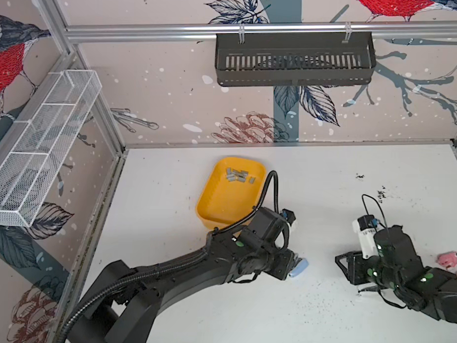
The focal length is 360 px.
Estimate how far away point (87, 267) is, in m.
0.974
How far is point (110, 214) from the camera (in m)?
1.071
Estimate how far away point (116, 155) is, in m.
1.276
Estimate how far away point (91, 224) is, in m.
1.098
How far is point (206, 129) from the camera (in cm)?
123.7
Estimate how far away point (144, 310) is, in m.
0.439
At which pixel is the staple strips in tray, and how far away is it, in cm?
(231, 174), 114.7 cm
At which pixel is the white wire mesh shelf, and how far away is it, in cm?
(36, 144), 80.1 cm
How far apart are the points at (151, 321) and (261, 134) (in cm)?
87.0
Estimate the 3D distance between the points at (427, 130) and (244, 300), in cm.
83.0
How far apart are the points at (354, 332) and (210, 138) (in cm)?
76.6
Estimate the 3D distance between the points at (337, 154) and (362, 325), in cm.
57.2
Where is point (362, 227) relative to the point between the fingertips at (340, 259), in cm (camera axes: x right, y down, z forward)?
3.1, -8.9, -8.2
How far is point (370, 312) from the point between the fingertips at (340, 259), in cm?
14.8
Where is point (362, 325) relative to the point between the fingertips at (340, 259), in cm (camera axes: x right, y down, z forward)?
4.8, 15.4, -1.9
